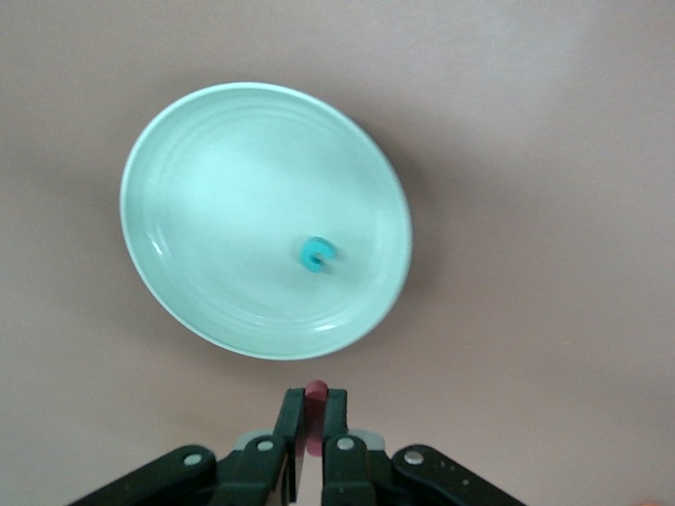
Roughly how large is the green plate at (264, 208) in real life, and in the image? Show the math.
Actual size ≈ 19.4 cm
Edge pixels: (131, 154), (400, 288)
Size in the image = √((400 - 131)² + (288 - 154)²) = 301 px
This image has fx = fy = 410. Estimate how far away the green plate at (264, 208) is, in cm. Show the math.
Depth = focal length · actual size / size in the image = 410 · 19.4 / 301 = 26.4 cm
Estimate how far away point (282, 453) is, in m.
0.114
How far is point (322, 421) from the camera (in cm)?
15.1
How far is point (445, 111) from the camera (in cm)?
25.4
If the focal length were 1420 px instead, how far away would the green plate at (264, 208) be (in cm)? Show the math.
Depth = focal length · actual size / size in the image = 1420 · 19.4 / 301 = 91.5 cm
